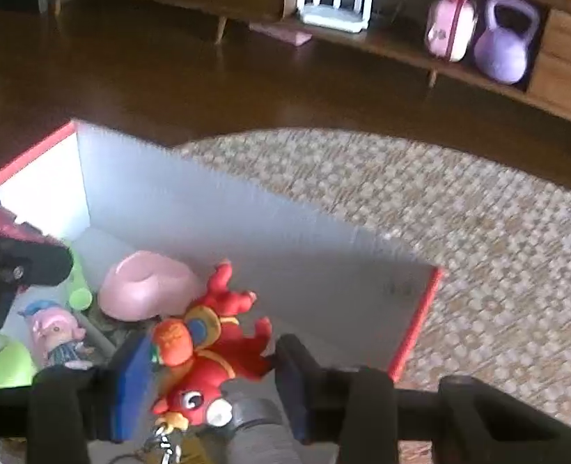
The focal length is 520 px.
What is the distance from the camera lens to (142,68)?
5.684 feet

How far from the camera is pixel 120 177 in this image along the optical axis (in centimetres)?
36.9

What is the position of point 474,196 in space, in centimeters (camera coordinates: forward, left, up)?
(51.0, -19.6, 3.5)

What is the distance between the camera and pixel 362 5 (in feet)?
5.561

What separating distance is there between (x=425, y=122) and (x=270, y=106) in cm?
49.8

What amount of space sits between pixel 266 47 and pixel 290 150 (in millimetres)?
1486

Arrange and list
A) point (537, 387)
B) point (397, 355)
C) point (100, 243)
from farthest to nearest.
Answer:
point (100, 243)
point (537, 387)
point (397, 355)

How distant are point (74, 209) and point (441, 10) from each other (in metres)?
1.412

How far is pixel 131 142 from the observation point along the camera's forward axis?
342mm

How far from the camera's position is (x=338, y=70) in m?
1.800

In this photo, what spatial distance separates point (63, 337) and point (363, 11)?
1.632 metres

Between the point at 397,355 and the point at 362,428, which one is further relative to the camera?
the point at 397,355

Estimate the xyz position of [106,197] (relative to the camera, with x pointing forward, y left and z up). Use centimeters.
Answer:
(39.0, 14.0, 2.7)

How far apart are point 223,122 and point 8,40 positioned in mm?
1176

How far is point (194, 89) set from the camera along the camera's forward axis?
1.644 meters

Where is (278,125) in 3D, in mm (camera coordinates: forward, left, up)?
(1530, 17, 316)

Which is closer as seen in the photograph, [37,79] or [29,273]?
[29,273]

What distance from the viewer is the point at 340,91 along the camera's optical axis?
5.543ft

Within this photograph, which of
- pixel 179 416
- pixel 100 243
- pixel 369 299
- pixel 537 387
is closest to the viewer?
pixel 179 416

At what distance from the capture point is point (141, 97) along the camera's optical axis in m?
1.599

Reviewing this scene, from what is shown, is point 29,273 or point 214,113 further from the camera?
point 214,113

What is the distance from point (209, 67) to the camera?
1757mm

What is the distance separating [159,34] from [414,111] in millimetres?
1051
